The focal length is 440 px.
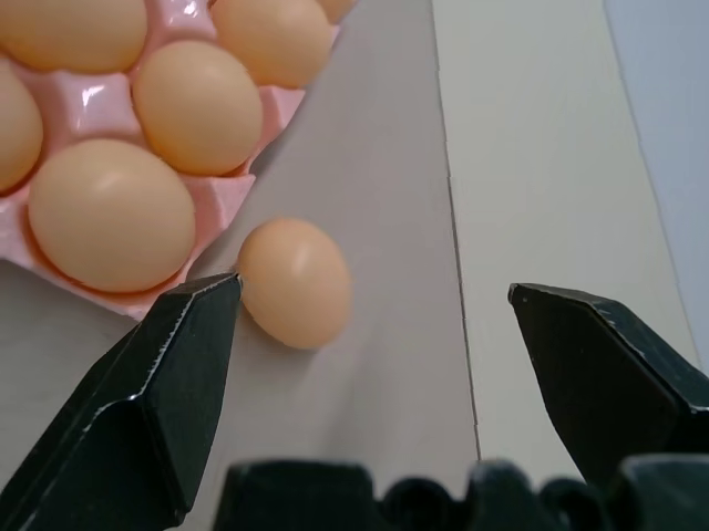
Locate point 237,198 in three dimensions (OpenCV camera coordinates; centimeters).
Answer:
(-3.8, -2.3, 15.0)

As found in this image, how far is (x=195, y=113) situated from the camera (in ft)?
0.409

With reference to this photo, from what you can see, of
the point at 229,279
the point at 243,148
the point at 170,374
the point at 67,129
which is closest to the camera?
the point at 170,374

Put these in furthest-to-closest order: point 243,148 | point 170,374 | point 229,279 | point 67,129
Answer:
point 243,148 → point 67,129 → point 229,279 → point 170,374

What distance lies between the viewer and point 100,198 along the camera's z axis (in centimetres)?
10.2

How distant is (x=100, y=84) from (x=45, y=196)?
0.043 m

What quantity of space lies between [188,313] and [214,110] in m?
0.081

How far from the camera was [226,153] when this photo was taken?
0.138 m

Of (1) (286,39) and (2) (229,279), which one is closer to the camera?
(2) (229,279)

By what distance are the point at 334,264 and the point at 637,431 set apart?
0.103m

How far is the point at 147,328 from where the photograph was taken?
0.218 feet

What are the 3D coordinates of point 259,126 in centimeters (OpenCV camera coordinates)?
(-3.1, -4.7, 15.0)

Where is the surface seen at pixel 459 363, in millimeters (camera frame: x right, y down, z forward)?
(54, 49, 216)

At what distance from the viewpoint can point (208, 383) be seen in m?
0.078

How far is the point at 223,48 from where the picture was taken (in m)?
0.147

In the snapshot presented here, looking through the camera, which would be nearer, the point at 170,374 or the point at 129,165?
the point at 170,374

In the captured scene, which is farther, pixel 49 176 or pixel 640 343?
pixel 49 176

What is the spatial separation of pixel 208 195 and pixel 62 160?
0.044 meters

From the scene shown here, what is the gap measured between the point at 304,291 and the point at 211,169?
49mm

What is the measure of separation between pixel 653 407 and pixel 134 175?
0.389 feet

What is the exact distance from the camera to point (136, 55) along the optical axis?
13.2cm

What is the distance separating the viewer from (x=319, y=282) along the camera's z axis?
144 millimetres

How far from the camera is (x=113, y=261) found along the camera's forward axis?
10.8cm
